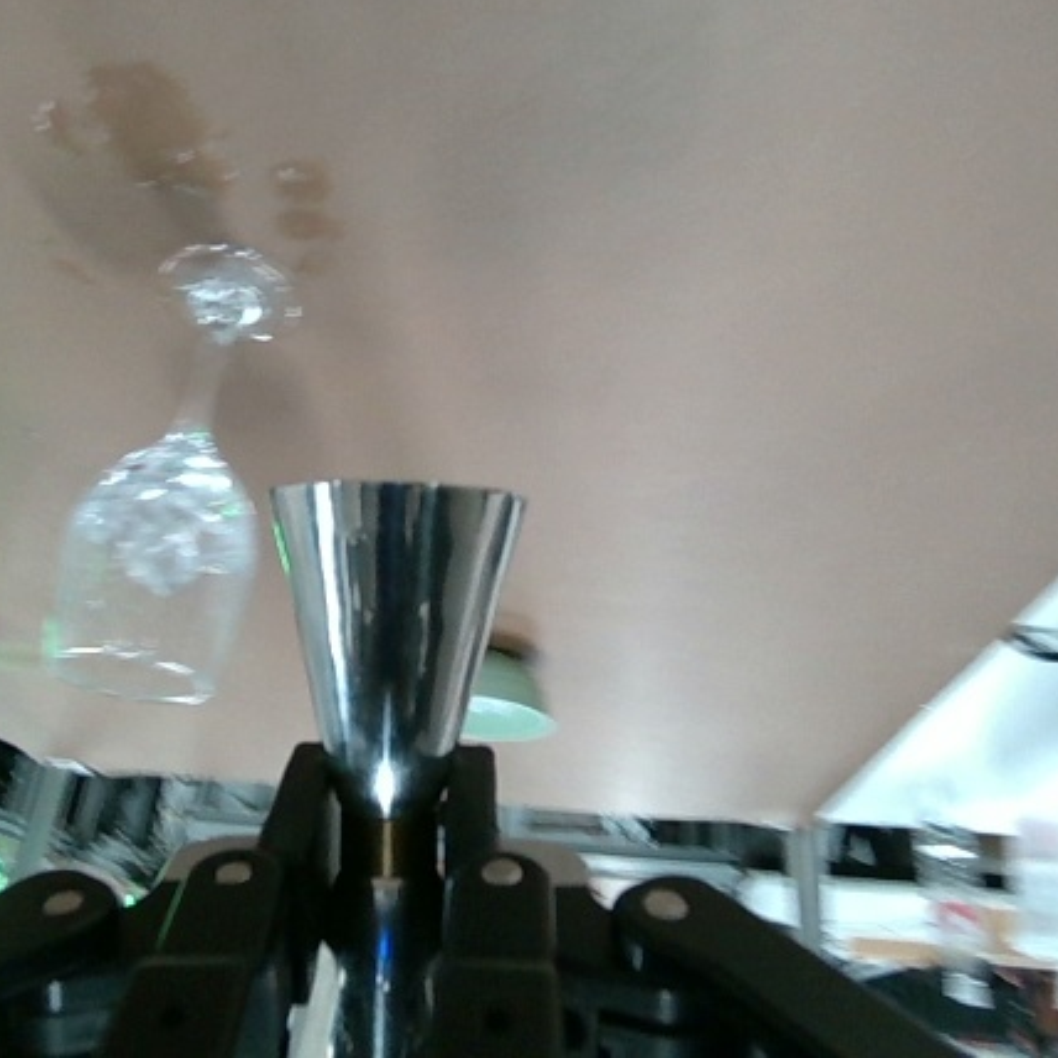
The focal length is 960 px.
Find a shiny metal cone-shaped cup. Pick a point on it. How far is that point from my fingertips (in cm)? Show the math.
Where the fingertips would meet: pixel (390, 837), depth ≈ 16.4 cm
Shiny metal cone-shaped cup: pixel (396, 564), depth ≈ 13.5 cm
Ahead = object depth − fingertip depth = 13.5 − 16.4 = -2.9 cm
Right of the fingertips ≈ 0.3 cm
Down from the fingertips ≈ -5.0 cm
Total distance = √(ahead² + right² + down²) = √((-2.9)² + 0.3² + (-5.0)²) = 5.8 cm
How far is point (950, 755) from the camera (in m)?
1.043
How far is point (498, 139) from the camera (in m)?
0.372
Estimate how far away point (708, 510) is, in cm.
61.5
